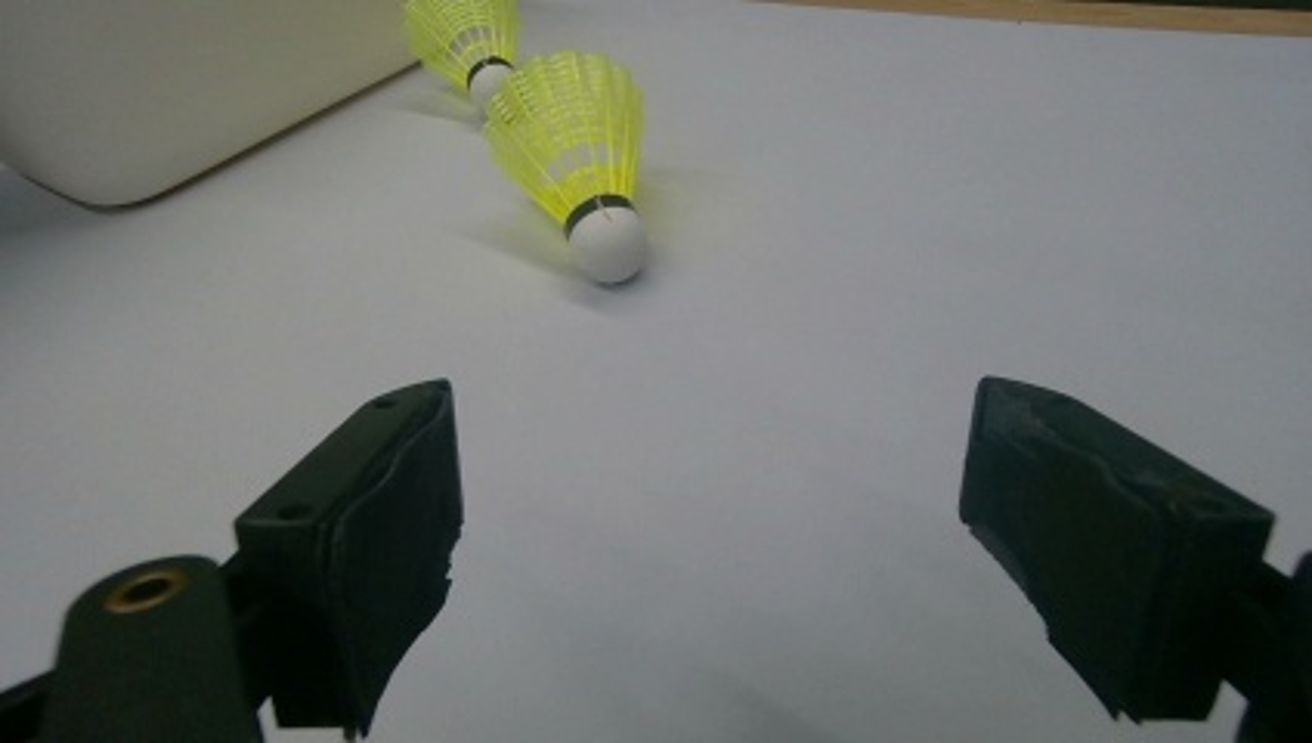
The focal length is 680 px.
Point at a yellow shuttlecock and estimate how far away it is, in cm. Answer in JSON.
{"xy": [561, 128], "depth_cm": 23.9}
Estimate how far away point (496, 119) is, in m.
0.249
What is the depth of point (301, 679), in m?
0.066
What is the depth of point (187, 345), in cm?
24.6
